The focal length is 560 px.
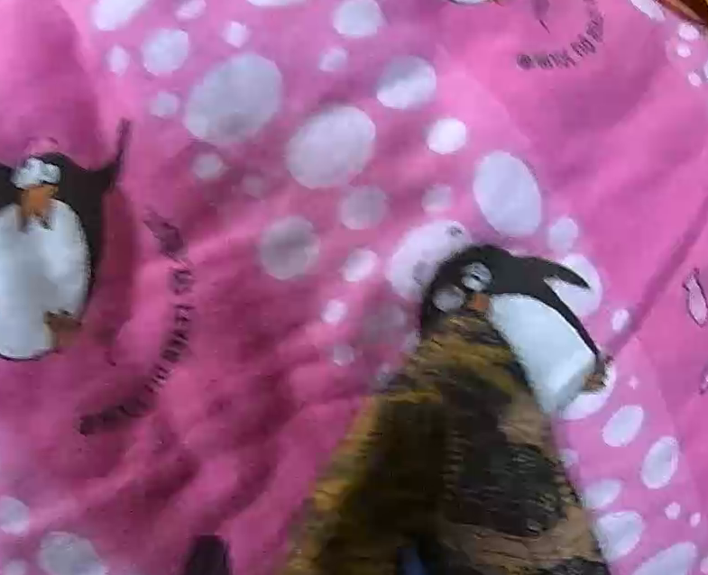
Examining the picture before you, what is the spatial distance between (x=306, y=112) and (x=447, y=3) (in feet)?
0.181

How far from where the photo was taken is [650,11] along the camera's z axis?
166 millimetres

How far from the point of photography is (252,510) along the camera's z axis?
0.124 meters

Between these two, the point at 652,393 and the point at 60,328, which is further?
the point at 652,393

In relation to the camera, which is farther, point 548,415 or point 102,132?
point 548,415

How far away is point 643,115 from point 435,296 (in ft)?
0.299

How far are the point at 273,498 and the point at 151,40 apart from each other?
0.128m

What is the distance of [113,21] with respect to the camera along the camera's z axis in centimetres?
13.9

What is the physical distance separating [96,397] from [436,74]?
0.400ft

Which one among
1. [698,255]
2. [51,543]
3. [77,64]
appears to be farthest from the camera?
[698,255]

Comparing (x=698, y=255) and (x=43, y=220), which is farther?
(x=698, y=255)

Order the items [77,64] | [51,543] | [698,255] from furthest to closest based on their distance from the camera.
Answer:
[698,255], [77,64], [51,543]

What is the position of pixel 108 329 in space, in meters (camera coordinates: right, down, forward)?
(-0.056, 0.008, 0.119)

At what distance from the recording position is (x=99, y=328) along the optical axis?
11.8cm

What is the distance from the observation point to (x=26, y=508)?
0.350ft

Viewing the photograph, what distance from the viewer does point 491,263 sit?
0.147 m

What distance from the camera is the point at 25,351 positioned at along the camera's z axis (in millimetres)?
111

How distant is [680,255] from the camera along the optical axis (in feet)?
0.507

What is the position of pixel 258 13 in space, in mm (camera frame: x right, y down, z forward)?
(-26, -82, 147)

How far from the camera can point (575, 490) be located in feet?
0.479

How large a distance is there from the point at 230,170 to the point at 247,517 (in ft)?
0.277

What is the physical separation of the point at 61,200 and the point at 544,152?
0.126 metres

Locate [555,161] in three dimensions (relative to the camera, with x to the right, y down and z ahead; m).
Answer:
(0.056, -0.037, 0.148)
